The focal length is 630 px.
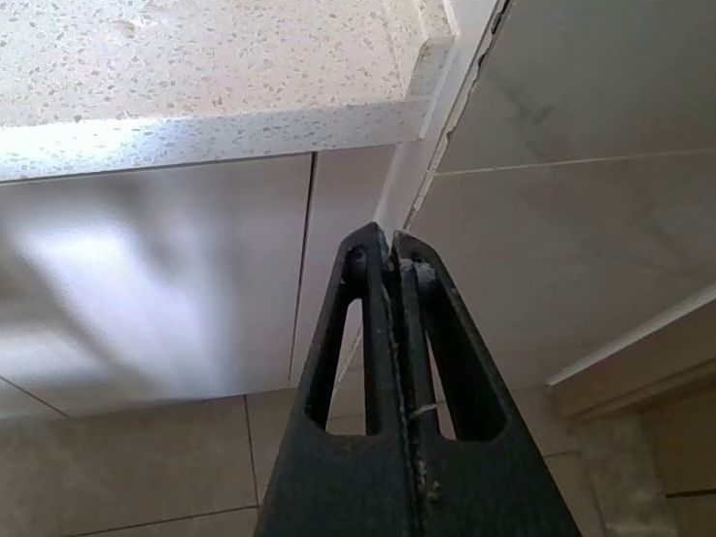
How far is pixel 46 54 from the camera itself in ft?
0.955

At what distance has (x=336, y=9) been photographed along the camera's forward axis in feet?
1.038

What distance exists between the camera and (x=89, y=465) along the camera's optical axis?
3.727ft

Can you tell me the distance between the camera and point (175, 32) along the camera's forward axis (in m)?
0.302

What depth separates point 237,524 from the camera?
1123 mm

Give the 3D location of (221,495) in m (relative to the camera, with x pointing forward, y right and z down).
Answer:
(1.141, -0.249, 0.420)

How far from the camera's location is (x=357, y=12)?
317mm

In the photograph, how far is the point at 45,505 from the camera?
110.6 cm

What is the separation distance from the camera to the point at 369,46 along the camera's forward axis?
0.309 m

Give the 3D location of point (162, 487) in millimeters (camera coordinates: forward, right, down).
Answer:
(1136, -358, 405)

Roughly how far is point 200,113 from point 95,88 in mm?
50

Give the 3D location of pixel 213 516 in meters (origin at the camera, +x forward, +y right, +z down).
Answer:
(1.125, -0.262, 0.452)

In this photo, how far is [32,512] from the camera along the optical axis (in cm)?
110.0
